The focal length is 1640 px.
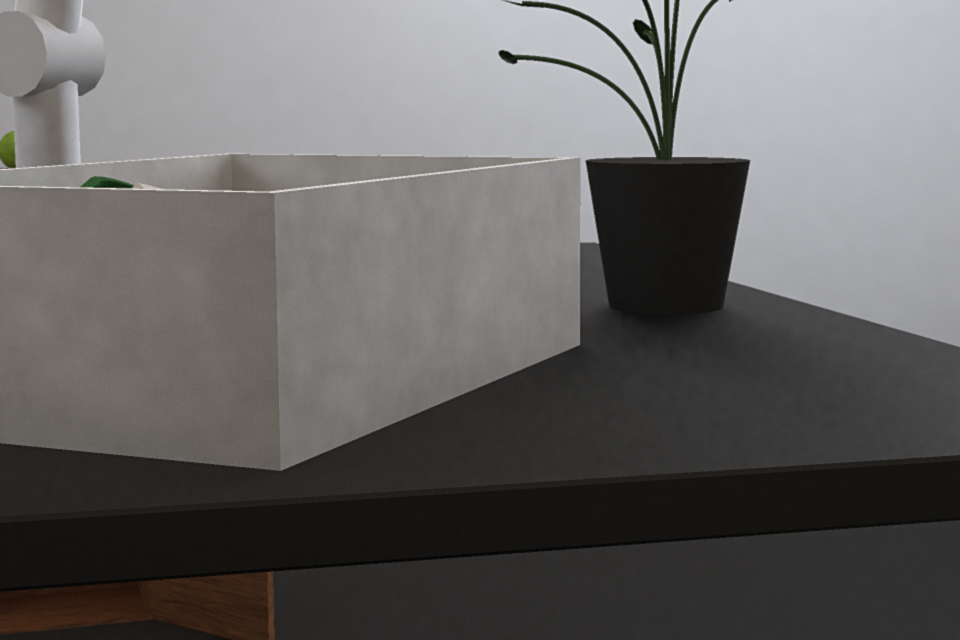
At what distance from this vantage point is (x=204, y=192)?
0.706 m

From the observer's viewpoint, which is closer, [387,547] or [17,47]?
[387,547]

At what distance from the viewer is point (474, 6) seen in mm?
4181

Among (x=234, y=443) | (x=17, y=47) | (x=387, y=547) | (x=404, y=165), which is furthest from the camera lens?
(x=17, y=47)

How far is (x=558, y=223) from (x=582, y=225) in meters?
3.353

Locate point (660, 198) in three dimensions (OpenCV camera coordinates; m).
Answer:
(0.129, -0.087, 1.170)

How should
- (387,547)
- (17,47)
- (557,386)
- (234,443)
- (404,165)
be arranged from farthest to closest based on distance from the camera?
(17,47), (404,165), (557,386), (234,443), (387,547)

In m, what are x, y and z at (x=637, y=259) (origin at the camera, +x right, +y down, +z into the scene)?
(0.114, -0.044, 1.190)

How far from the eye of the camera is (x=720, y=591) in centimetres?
313.3

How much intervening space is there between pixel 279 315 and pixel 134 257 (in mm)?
75

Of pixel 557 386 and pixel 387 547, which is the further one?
pixel 557 386

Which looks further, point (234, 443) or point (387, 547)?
point (234, 443)

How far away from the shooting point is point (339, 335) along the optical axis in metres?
0.752

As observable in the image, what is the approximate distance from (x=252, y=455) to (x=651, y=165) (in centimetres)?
53.0

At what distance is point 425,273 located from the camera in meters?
0.834

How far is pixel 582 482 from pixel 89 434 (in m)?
0.229

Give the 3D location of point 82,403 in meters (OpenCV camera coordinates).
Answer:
(-0.181, 0.038, 0.746)

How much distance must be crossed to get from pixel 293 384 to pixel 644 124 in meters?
0.576

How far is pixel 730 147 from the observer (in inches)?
175.03

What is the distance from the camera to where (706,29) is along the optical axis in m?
4.380

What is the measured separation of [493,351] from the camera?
0.922m

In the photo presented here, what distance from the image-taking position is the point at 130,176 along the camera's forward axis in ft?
3.359

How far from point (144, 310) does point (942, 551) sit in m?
2.930
